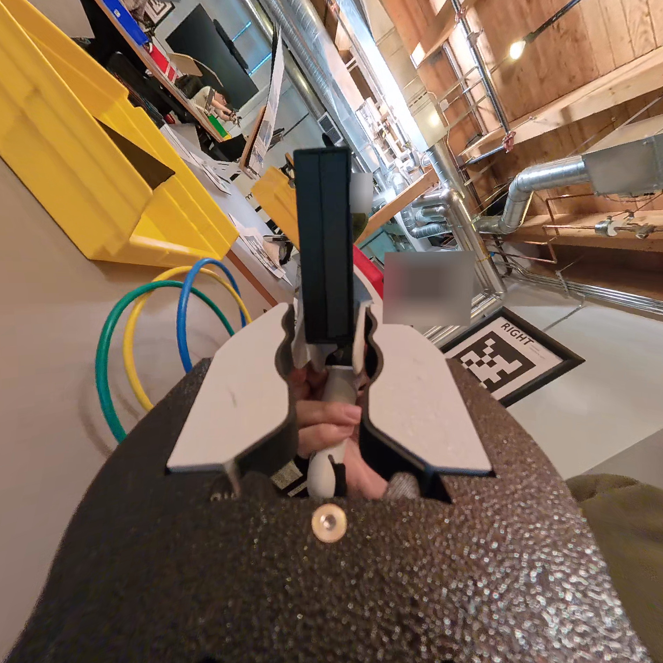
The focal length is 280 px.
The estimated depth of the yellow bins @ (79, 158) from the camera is 0.262 m.
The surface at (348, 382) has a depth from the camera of 0.235 m.
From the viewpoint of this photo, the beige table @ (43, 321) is 0.208 m away.
